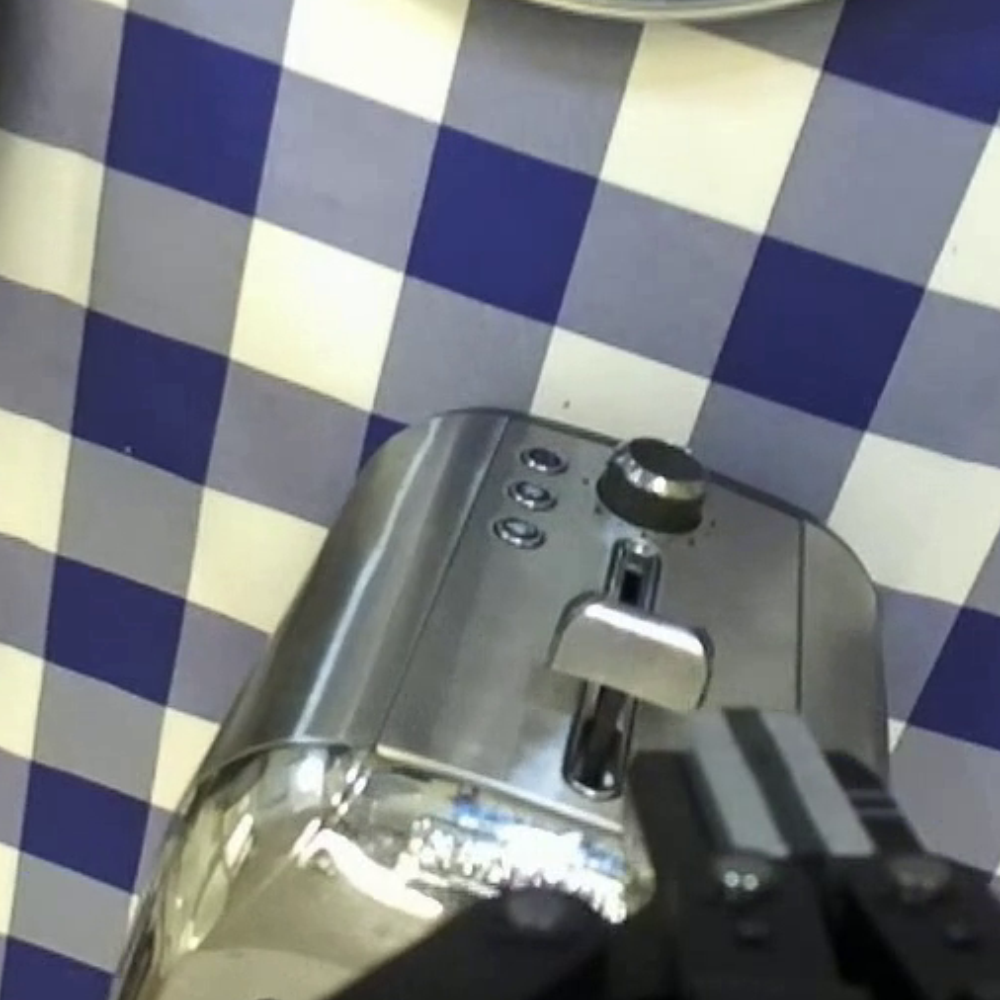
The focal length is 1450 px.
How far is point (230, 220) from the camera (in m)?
0.399
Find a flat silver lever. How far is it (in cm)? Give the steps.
Pixel: (631, 651)
Opposite edges: (560, 630), (707, 678)
Size in the image = √((707 − 560)² + (678 − 630)²) = 155 px
True size ≈ 2.9 cm
Depth = focal length × true size ÷ size in the image = 1450 × 2.9 ÷ 155 = 27.1 cm
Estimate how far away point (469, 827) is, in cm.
26.5
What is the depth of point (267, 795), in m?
0.273
